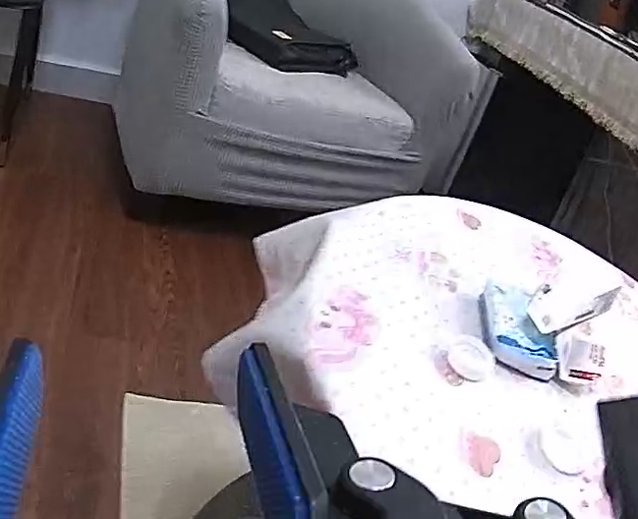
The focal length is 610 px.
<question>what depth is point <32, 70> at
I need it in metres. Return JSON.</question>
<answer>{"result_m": 1.486}</answer>
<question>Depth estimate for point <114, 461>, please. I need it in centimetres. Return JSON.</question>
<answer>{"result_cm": 78.2}</answer>
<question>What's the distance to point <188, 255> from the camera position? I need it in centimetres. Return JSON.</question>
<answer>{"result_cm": 122.5}</answer>
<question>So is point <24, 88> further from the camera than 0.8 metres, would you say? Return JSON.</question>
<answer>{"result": true}</answer>
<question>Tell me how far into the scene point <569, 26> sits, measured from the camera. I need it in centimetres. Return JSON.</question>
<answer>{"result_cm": 141.6}</answer>
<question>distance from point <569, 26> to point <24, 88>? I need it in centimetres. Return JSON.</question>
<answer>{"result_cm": 152.9}</answer>
